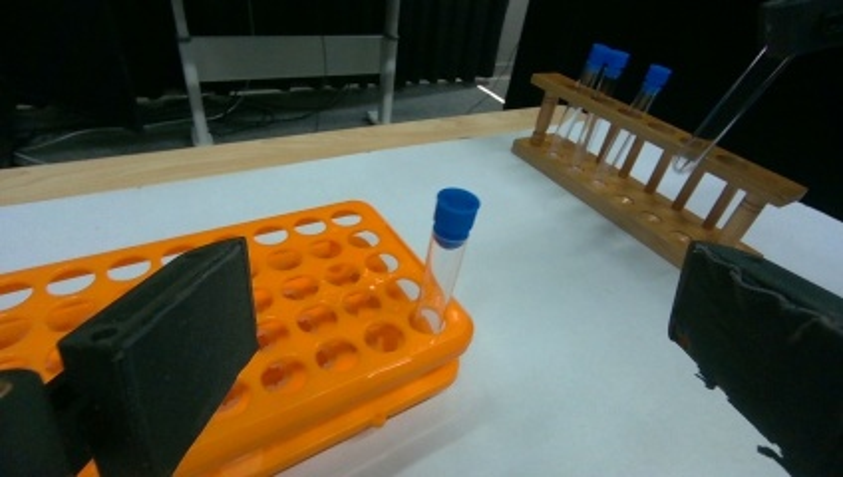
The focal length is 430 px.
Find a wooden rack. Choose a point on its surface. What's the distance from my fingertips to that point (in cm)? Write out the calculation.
Where the fingertips would meet: pixel (461, 264), depth ≈ 11.2 cm
Wooden rack: pixel (651, 215), depth ≈ 37.8 cm
Forward = object depth - fingertip depth = 37.8 - 11.2 = 26.6 cm
Right of the fingertips ≈ 19.3 cm
Down from the fingertips ≈ -2.7 cm
Total distance = sqrt(forward^2 + right^2 + down^2) = sqrt(26.6^2 + 19.3^2 + (-2.7)^2) = 33.0 cm
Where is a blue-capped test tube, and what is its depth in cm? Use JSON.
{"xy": [458, 203], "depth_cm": 15.9}
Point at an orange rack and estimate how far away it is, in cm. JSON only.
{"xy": [346, 364], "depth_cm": 18.0}
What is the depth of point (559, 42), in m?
1.33
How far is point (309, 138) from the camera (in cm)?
48.5
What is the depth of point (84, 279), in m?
0.25
